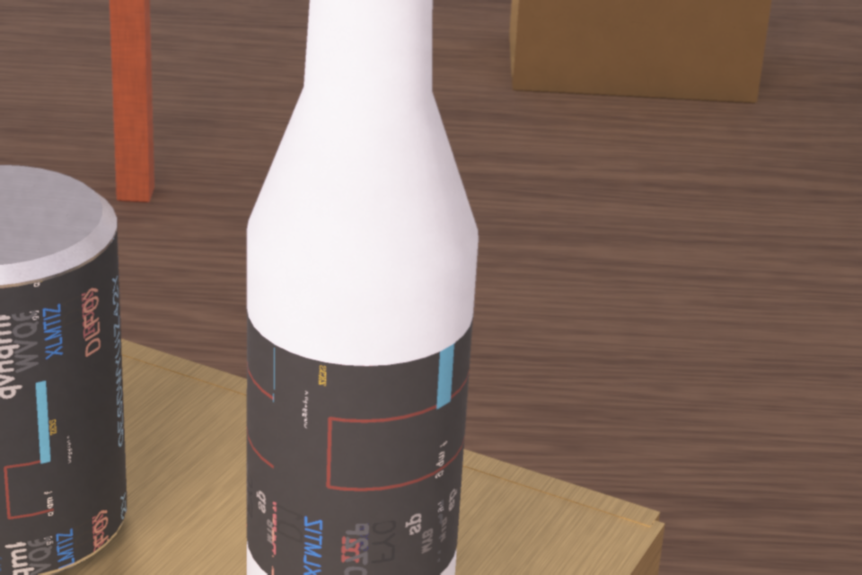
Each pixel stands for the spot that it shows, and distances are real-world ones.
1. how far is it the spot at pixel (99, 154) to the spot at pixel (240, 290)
Close to 48 centimetres.
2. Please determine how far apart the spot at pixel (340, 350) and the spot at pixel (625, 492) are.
About 168 centimetres.
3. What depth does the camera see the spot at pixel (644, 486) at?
Maybe 212 centimetres.
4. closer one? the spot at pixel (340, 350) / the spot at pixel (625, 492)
Closer: the spot at pixel (340, 350)
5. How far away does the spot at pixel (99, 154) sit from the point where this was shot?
283 centimetres from the camera.
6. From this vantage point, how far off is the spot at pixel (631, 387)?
Somewhere near 231 centimetres.
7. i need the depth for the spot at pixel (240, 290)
The spot at pixel (240, 290) sits about 248 centimetres away.
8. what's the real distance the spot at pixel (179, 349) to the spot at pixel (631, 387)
Around 57 centimetres, point to point.
